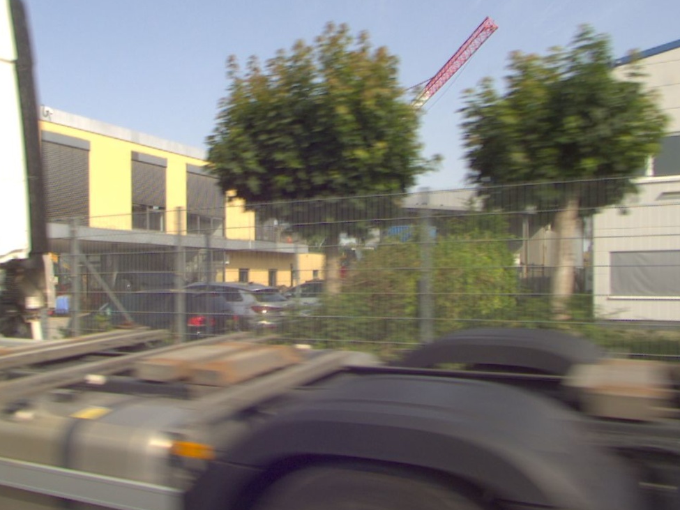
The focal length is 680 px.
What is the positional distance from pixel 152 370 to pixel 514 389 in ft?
5.67

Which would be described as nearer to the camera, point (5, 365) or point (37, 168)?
point (5, 365)

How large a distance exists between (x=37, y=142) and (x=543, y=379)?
428 centimetres

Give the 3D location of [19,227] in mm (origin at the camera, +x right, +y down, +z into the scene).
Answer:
(-2588, -226, 5238)

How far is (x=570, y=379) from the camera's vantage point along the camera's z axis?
345 centimetres

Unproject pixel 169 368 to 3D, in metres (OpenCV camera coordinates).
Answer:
(-0.80, 0.51, 3.12)

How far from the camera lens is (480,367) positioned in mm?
3717

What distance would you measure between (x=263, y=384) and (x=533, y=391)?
1412 mm

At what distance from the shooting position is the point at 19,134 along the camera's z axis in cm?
528

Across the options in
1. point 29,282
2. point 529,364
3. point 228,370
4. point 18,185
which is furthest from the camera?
point 29,282

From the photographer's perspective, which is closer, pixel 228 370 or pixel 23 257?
pixel 228 370

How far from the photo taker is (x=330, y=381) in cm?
371

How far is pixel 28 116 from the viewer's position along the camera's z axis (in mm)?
5396

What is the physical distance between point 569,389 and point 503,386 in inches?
11.5

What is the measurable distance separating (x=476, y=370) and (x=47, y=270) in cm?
376

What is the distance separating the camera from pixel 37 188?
5412mm

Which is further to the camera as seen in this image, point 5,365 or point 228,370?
point 5,365

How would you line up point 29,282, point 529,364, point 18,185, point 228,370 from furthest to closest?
point 29,282 > point 18,185 > point 529,364 > point 228,370

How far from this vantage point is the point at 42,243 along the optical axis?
541 centimetres

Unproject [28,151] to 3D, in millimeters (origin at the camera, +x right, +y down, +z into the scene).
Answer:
(-2540, -824, 5320)

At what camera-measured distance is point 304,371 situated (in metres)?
3.61

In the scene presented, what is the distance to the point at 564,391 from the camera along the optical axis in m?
3.27

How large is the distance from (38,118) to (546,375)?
14.2 ft
